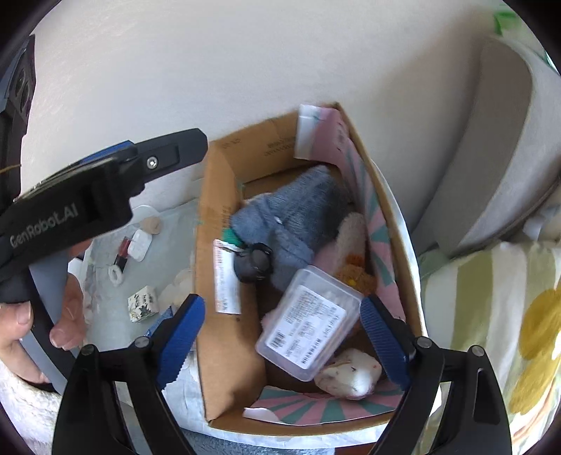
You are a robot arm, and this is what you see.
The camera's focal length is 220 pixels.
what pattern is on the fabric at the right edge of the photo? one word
Striped
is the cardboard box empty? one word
No
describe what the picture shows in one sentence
A black gripper is over an open cardboard box holding a fuzzy blue-grey cloth, a clear labelled container and other small items, with more small objects on the surface to the left and a hand at the left edge.
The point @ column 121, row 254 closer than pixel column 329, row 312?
Nope
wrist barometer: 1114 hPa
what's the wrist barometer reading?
1114 hPa
